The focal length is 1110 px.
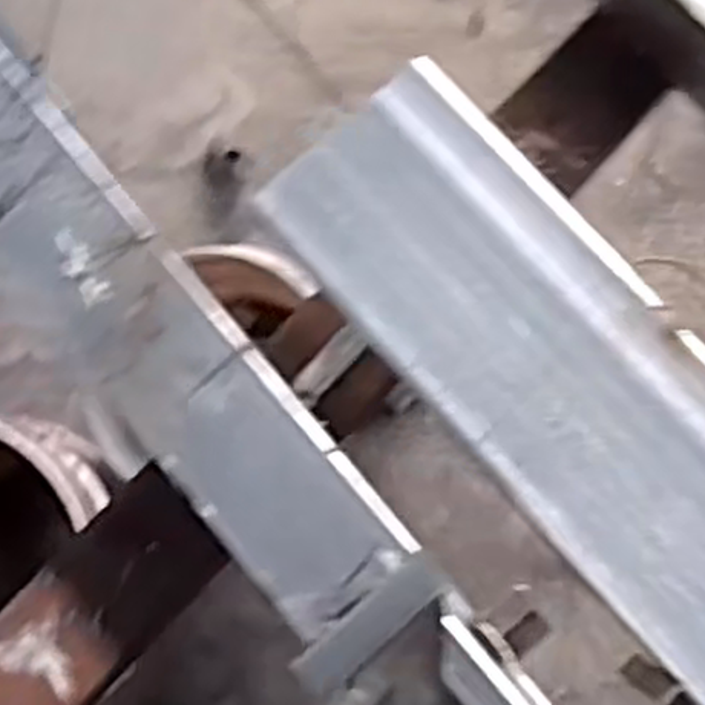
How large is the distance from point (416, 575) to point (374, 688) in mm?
68

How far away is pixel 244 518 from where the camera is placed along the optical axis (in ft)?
2.156

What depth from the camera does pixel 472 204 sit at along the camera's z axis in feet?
2.285

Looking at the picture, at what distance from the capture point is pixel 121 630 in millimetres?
750

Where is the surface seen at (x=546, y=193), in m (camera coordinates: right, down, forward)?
(0.122, -0.099, 0.686)

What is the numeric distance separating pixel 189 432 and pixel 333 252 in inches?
5.36

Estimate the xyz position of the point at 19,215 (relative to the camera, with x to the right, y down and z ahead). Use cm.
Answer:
(-20.0, -8.4, 67.8)

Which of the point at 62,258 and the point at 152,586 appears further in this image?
the point at 152,586

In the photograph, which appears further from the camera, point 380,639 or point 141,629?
point 141,629

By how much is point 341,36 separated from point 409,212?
818mm

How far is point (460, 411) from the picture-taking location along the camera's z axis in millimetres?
678

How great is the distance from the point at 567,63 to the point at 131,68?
2.719 ft

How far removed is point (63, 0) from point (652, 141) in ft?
2.607

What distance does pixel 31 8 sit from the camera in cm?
144.8

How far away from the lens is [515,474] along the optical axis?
0.671 meters

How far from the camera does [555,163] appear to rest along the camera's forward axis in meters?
0.751

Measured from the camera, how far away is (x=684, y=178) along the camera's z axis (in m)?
1.380

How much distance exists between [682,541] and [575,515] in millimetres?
64

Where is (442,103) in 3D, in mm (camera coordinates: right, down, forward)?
(57, -158, 694)

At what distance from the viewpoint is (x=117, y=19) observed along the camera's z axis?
1458mm

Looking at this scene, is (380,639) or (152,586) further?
(152,586)
